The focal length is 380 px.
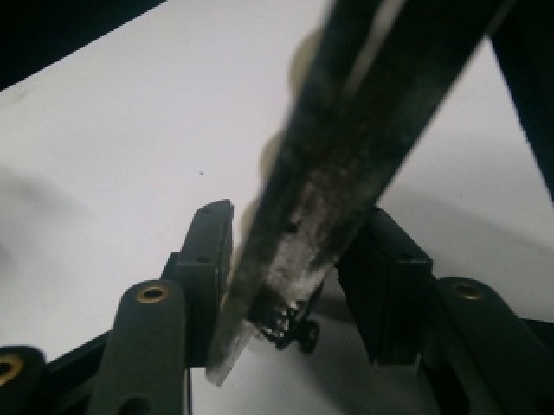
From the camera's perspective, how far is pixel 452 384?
0.065m

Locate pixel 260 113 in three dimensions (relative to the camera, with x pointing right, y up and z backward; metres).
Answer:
(-0.011, 0.062, -0.249)

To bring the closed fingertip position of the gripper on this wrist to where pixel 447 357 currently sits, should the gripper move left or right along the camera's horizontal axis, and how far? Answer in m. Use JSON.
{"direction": "right", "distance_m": 0.025}

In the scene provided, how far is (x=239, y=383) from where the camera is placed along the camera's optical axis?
0.131 metres

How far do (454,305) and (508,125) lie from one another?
169mm

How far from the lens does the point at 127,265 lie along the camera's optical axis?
0.178 metres

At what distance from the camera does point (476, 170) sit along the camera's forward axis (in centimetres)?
18.1

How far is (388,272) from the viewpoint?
7.4 cm

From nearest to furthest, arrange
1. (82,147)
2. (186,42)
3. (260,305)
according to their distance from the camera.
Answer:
(260,305) → (82,147) → (186,42)

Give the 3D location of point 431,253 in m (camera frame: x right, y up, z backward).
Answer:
(0.062, -0.018, -0.154)

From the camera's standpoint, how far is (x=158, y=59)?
0.344 m

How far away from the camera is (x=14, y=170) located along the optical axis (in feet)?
0.843

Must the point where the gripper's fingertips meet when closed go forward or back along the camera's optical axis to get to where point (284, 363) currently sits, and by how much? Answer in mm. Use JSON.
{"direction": "forward", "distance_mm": 21}

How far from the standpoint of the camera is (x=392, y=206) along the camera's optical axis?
0.573 ft

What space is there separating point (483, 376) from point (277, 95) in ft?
0.763

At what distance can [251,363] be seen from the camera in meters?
0.135

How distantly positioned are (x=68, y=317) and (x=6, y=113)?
0.854ft

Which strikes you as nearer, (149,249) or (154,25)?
(149,249)

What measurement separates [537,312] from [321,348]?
2.91 inches

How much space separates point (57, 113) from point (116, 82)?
0.187 feet

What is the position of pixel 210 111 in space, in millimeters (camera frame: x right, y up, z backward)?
(-47, 68, -262)

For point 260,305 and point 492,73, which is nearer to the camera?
point 260,305

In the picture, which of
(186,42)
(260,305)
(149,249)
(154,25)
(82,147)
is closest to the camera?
(260,305)

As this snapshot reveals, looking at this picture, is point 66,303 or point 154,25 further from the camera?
point 154,25

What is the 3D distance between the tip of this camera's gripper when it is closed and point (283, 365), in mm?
54

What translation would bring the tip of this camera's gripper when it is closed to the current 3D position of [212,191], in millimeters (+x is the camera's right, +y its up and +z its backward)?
(-38, 15, -91)

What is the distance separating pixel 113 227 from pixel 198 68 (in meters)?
0.175
